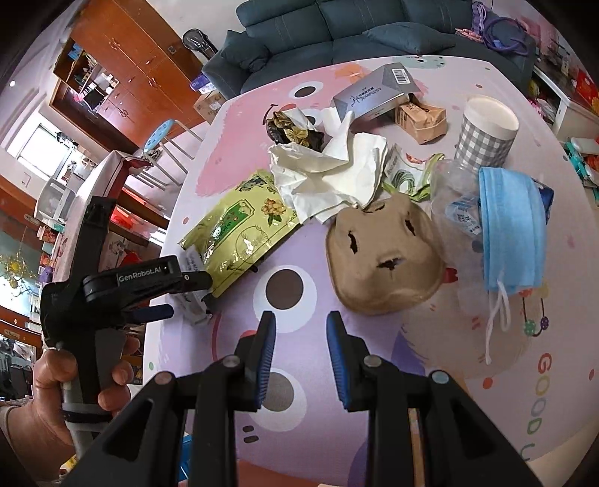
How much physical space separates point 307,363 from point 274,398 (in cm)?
4.7

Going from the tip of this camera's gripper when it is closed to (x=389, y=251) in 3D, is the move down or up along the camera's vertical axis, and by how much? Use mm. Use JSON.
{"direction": "up", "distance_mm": 41}

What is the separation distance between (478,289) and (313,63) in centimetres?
135.3

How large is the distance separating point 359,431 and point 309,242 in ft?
0.589

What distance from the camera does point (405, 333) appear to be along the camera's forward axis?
0.160 meters

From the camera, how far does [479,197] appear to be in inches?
4.81

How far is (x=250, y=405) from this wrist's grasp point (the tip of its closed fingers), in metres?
0.067

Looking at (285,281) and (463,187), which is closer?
(463,187)

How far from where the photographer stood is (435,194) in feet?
0.467

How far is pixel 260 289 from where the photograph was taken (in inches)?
8.77

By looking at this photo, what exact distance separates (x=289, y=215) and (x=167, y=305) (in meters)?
0.189

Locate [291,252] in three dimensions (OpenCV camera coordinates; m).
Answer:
(-0.009, -0.005, 0.225)

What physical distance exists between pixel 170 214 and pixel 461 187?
1.738m

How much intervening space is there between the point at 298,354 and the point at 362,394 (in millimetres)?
127

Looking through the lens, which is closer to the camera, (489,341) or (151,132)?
(489,341)

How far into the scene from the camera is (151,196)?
173.2 centimetres

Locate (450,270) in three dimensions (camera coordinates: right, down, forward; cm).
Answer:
(12.5, 1.0, 16.0)

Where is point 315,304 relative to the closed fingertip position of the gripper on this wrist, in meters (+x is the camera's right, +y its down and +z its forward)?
(0.012, 0.004, 0.068)

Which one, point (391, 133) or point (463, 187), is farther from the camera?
point (391, 133)

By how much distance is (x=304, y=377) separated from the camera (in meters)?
0.177

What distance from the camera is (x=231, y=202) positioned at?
25.0 centimetres

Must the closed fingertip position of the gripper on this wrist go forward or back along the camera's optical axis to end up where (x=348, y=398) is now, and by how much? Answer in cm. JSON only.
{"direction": "back", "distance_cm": 6.3}

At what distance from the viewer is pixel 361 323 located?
0.176 m

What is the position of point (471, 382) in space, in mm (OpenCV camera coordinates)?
(135, 98, 123)

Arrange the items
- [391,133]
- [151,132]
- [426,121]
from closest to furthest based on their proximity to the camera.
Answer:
[426,121] < [391,133] < [151,132]

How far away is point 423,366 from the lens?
145 mm

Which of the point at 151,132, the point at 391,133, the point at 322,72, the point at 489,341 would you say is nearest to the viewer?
the point at 489,341
